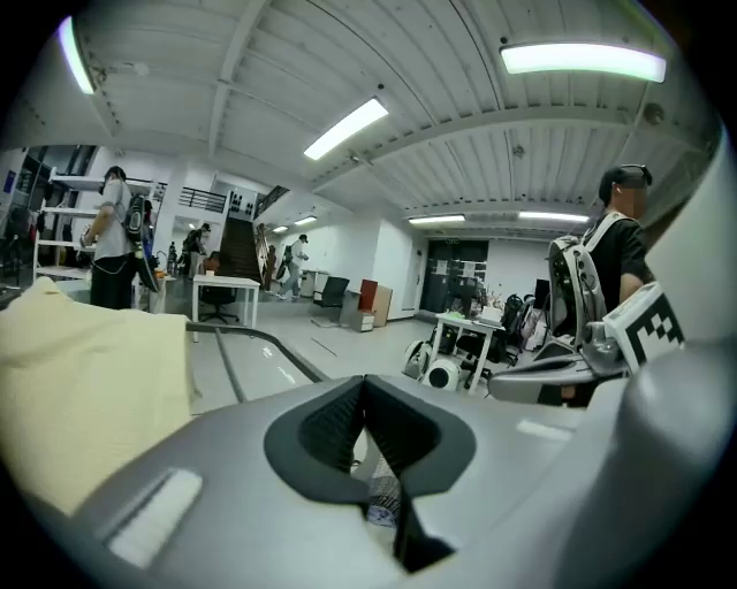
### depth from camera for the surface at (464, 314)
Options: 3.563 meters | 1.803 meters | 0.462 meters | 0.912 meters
1.803 meters

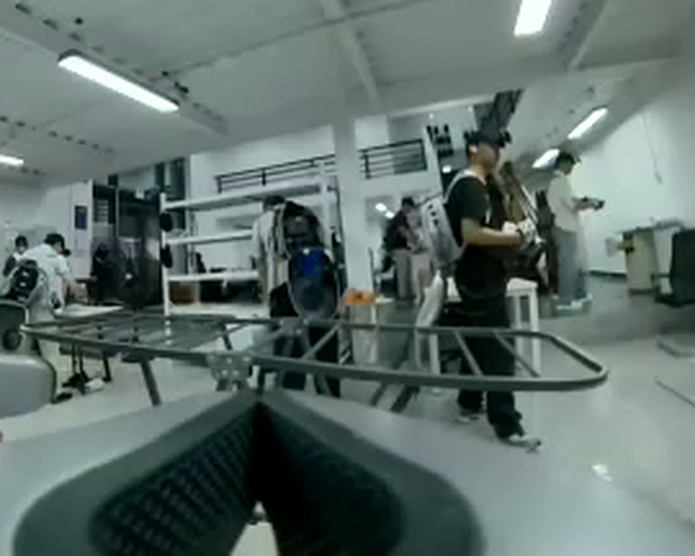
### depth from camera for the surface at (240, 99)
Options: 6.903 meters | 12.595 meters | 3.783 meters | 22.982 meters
3.783 meters

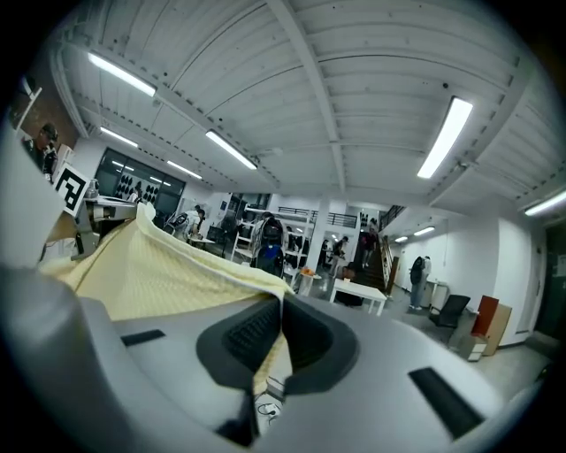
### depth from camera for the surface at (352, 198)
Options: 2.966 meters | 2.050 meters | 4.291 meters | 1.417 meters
2.966 meters

